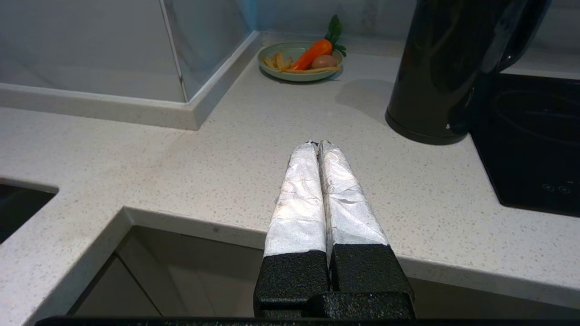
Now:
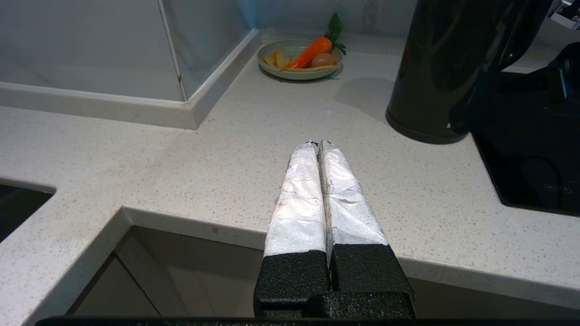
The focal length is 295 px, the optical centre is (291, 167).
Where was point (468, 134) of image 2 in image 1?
[467, 135]
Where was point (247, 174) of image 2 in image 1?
[247, 174]
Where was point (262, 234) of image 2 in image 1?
[262, 233]
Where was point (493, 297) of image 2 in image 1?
[491, 296]
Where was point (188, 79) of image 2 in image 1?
[190, 80]
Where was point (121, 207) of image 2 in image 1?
[123, 207]
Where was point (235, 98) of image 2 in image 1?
[236, 100]
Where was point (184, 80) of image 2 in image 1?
[185, 81]
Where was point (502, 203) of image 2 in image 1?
[500, 203]
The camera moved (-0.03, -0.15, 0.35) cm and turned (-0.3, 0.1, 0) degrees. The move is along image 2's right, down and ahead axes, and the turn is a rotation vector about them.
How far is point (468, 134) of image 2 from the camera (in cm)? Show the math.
Same point in image 1: (467, 135)
Lens distortion: small
Without the rotation = (467, 135) rotated by (0.3, -0.1, 0) degrees = (466, 133)
Shift in x = 466 - 468 = -2 px, too small to triangulate
Depth by eye ≈ 48.8 cm
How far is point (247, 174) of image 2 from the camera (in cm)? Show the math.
Same point in image 1: (247, 174)
Lens distortion: small
Without the rotation = (247, 174) rotated by (0.3, -0.1, 0) degrees = (246, 172)
Shift in y = 172 - 174 = -2 px, too small to triangulate
Depth by eye ≈ 41.3 cm
